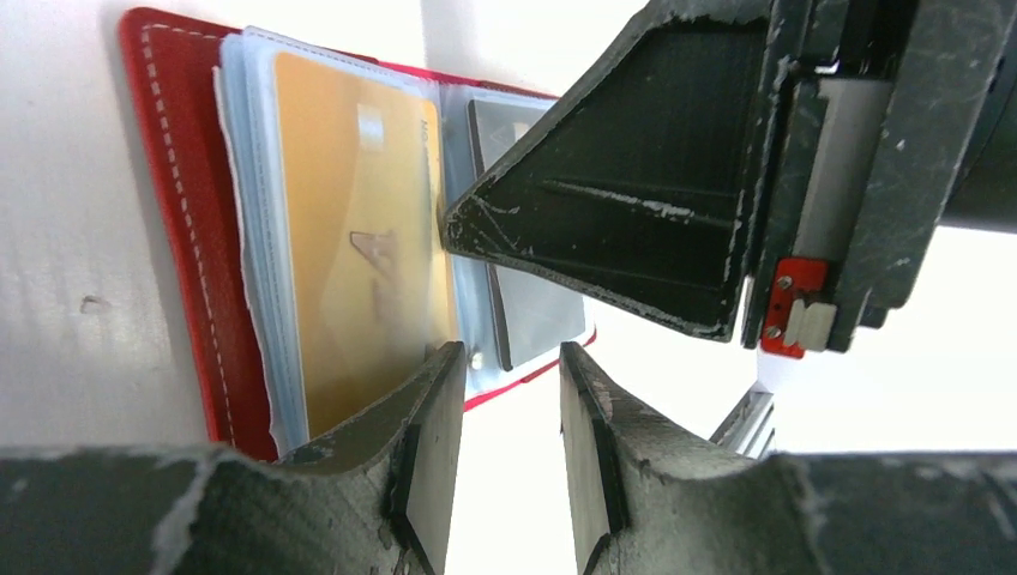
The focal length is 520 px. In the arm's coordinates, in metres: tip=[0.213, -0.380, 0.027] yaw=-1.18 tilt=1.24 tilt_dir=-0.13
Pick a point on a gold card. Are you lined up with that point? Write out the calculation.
Gold card: pixel (357, 126)
Spot straight below the gripper: (471, 352)
Gap right in the image ≈ -0.048 m
Gap up in the image ≈ 0.053 m
Image right, in the arm's axes = (cos(yaw), sin(yaw)) = (cos(-1.18), sin(-1.18)) = (0.381, -0.925)
Image up, in the arm's axes = (-sin(yaw), cos(yaw)) = (0.925, 0.381)
Move = gap right × image right + gap up × image up = -0.048 × (0.381, -0.925) + 0.053 × (0.925, 0.381) = (0.031, 0.065) m
Target = tip + move = (0.213, -0.380) + (0.031, 0.065) = (0.244, -0.315) m
Distance to move = √(0.031² + 0.065²) = 0.072 m
Lined up (within 0.02 m)? 0.072 ≥ 0.02, so no
